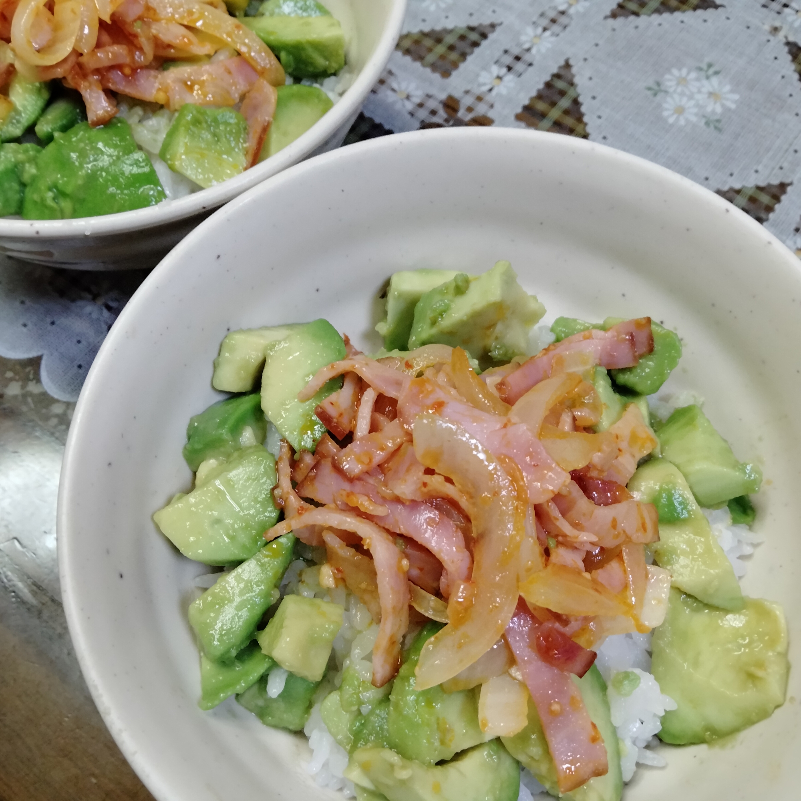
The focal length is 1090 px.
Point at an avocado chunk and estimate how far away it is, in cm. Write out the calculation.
Position in the image: (718, 666)
Endpoints: (675, 743), (757, 599)
Apparent span = √((757 − 675)² + (743 − 599)²) = 166 px
Actual span ≈ 3.7 cm
Distance from the camera = focal length × actual span ÷ apparent span = 1090 × 3.7 ÷ 166 = 24.3 cm
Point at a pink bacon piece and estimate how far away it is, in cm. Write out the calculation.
Position in the image: (556, 707)
Endpoints: (515, 609), (588, 777)
Apparent span = √((588 − 515)² + (777 − 609)²) = 183 px
Actual span ≈ 3.8 cm
Distance from the camera = focal length × actual span ÷ apparent span = 1090 × 3.8 ÷ 183 = 22.6 cm
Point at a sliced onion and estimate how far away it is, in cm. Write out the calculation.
Position in the image: (487, 551)
Endpoints: (460, 426), (472, 661)
Apparent span = √((472 − 460)² + (661 − 426)²) = 235 px
Actual span ≈ 4.9 cm
Distance from the camera = focal length × actual span ÷ apparent span = 1090 × 4.9 ÷ 235 = 22.7 cm
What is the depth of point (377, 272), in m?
0.290
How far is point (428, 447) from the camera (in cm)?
23.3
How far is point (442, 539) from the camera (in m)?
0.234
